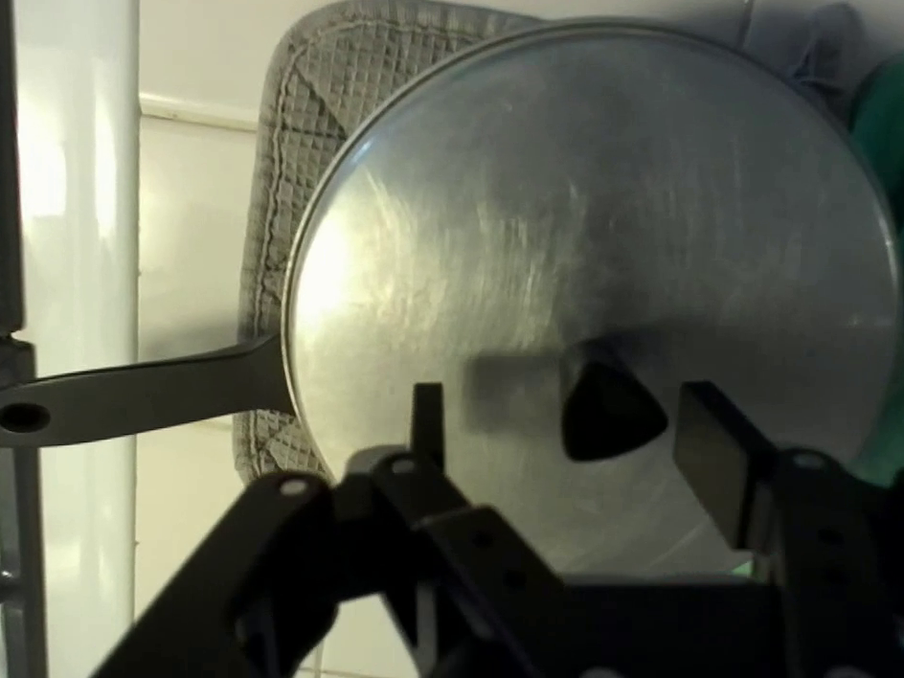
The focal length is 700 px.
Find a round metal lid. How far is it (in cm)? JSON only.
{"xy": [597, 188], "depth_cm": 16.5}
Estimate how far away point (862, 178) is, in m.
0.17
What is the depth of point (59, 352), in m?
0.28
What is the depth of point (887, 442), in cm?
22.6
